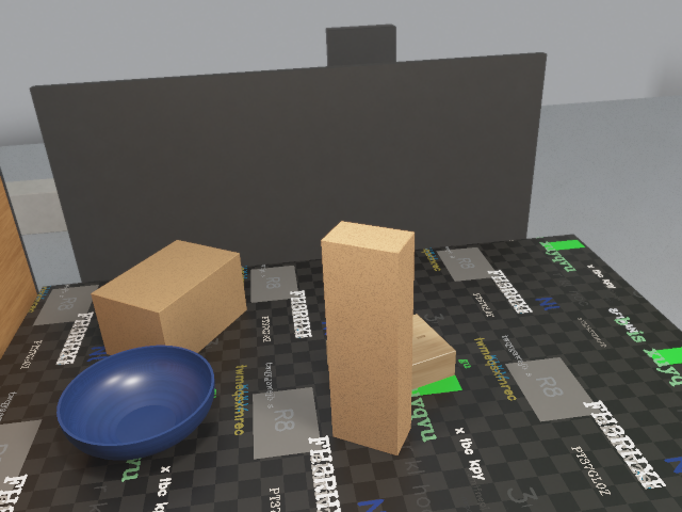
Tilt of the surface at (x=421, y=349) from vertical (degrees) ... 90
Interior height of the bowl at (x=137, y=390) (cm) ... 5
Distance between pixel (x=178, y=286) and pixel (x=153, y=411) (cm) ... 15
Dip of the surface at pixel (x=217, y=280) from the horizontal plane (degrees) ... 90
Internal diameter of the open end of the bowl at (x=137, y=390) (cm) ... 16
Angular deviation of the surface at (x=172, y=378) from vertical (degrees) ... 52
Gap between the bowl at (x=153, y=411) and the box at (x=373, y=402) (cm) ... 13
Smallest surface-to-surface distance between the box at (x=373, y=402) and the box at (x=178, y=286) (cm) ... 23
